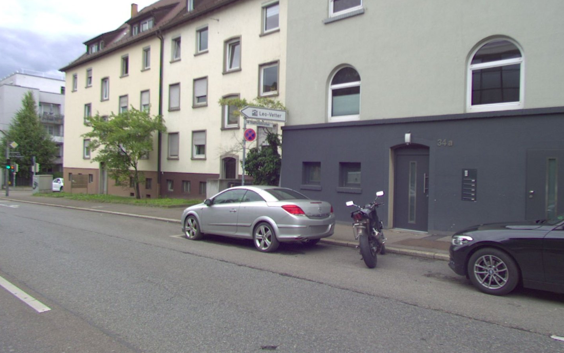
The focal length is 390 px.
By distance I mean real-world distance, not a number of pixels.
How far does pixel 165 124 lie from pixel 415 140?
18.4 metres

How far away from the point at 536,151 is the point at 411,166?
9.97 feet

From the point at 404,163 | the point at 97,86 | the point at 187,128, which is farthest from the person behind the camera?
the point at 97,86

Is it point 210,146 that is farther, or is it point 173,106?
point 173,106

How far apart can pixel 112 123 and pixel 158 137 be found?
303cm

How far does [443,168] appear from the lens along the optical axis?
9.84 meters

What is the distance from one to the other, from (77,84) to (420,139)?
33.7 m

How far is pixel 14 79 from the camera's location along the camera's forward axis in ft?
182

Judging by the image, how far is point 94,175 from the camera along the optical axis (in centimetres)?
3264

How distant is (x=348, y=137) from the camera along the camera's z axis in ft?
38.9

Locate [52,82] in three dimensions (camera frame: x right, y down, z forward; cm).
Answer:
(-3257, -1299, 5739)

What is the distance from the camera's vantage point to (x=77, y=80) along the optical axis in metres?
35.2

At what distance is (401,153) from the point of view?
10875 mm

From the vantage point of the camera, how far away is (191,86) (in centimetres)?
2305

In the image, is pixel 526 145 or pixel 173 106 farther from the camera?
pixel 173 106

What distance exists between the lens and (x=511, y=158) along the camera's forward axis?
8.73 metres

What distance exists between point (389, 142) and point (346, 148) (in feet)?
4.77

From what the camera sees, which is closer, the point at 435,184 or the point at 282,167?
the point at 435,184

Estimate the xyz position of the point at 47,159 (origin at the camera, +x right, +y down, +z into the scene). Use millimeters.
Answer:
(-28977, -2144, 50353)

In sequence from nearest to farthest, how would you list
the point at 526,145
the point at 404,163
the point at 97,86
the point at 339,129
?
the point at 526,145 → the point at 404,163 → the point at 339,129 → the point at 97,86

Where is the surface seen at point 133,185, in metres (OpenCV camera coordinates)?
(-10.50, 0.60, 28.49)

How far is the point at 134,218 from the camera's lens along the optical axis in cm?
1636

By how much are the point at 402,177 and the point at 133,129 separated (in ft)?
60.1
